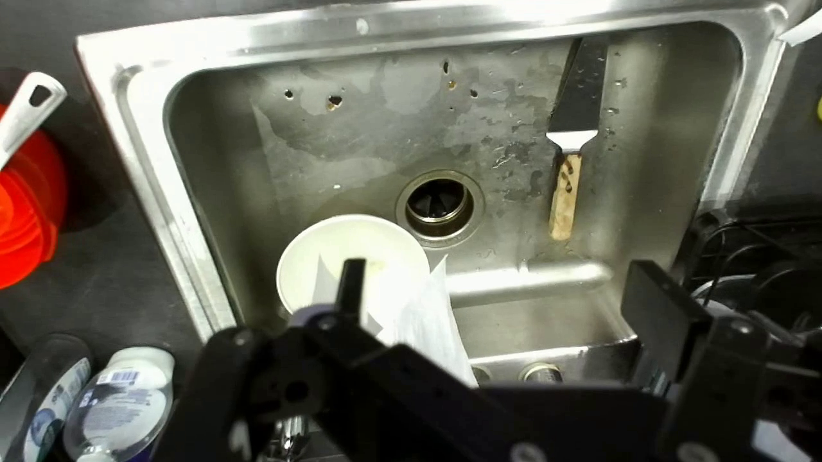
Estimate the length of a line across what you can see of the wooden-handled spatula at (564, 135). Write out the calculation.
True size ≈ 4.8 cm
Edges: (548, 131), (587, 141)
Size in the image = sqrt((587 - 548)^2 + (141 - 131)^2) = 40 px
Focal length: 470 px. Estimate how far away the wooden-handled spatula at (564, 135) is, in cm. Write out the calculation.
Distance from the camera = focal length * true size / size in the image = 470 * 4.8 / 40 = 56.4 cm
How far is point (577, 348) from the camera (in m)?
0.588
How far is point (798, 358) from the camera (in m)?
0.113
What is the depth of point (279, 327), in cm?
59.6
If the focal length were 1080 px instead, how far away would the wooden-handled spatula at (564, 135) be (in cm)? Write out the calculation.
Distance from the camera = focal length * true size / size in the image = 1080 * 4.8 / 40 = 129.6 cm
